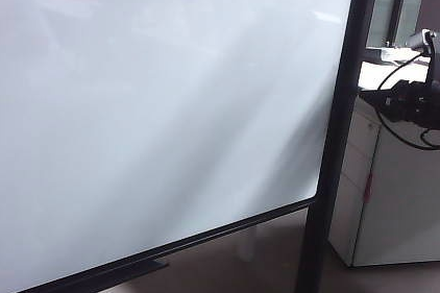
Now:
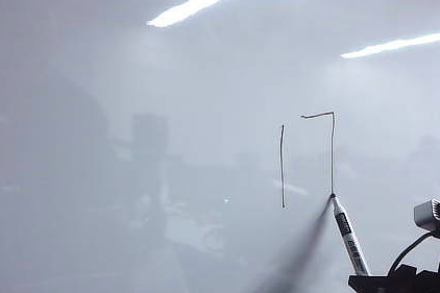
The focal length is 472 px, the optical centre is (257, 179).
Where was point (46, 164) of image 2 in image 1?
out of view
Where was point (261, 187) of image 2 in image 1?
out of view
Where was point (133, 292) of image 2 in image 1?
out of view
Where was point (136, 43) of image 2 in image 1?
out of view
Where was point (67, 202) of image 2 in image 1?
out of view
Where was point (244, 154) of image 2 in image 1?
out of view
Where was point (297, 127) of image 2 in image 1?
out of view
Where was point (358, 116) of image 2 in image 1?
out of view
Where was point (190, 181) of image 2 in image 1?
out of view
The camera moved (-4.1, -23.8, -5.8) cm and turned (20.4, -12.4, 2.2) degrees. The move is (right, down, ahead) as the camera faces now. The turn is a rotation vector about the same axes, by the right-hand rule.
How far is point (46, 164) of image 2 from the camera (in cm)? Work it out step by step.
Match in image 1: out of view, so can't triangulate
Depth by eye ~ 44.4 cm
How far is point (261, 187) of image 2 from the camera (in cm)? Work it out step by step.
Match in image 1: out of view, so can't triangulate
Depth by eye ~ 56.7 cm
